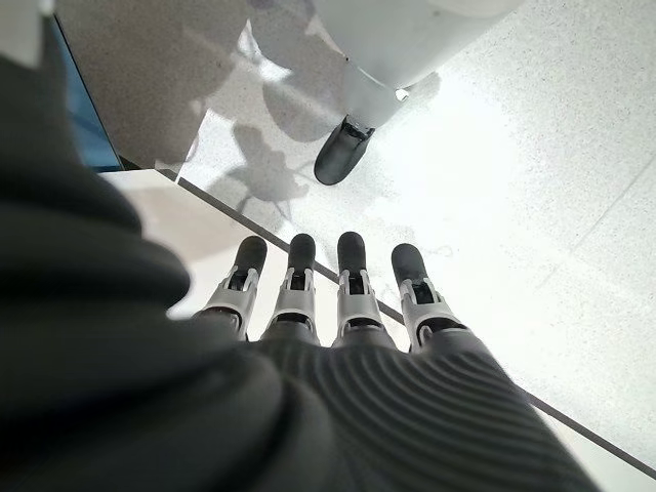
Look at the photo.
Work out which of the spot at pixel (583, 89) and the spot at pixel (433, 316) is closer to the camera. The spot at pixel (433, 316)
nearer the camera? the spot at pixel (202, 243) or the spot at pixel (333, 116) The spot at pixel (202, 243)
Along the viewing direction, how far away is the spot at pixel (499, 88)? 47.9cm
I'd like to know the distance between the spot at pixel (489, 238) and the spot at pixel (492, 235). 0.7cm
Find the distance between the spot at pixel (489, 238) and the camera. 54.7cm
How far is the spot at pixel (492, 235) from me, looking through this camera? 54.4cm
